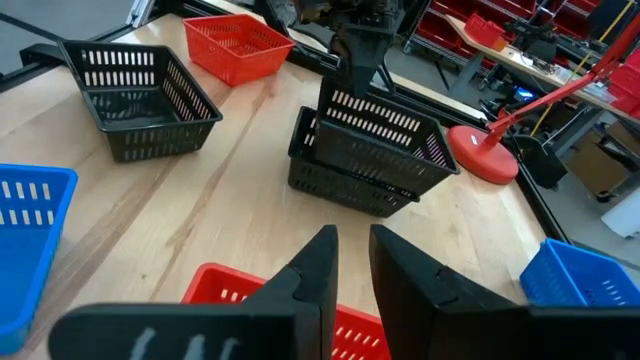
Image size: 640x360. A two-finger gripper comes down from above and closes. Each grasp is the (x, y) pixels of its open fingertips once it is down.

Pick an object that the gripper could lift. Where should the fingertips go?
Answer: [[51, 93], [98, 93]]

